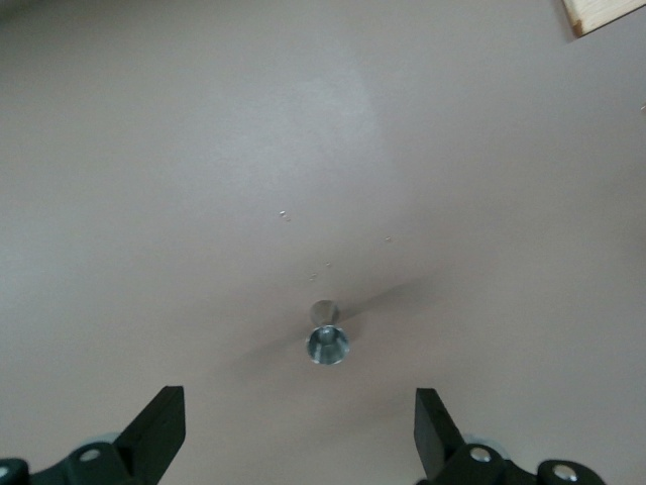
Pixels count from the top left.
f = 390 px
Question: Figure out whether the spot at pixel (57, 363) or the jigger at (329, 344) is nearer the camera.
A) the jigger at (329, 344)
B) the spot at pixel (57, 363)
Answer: A

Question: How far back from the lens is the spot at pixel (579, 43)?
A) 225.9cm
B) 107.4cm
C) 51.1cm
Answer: C

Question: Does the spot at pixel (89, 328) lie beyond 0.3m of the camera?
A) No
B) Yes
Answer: B

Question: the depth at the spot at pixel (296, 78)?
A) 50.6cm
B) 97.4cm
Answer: A

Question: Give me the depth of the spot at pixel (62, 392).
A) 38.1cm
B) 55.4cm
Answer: B

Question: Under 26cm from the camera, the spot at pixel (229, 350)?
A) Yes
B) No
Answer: B

